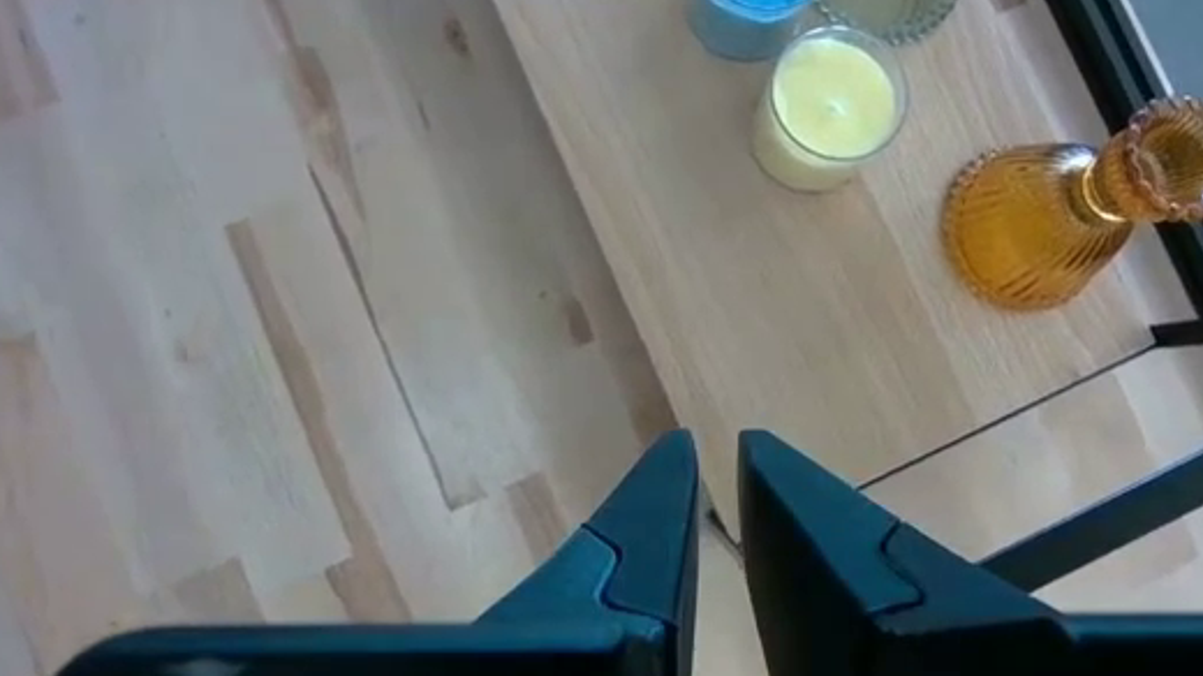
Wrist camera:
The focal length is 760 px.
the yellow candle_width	5cm.
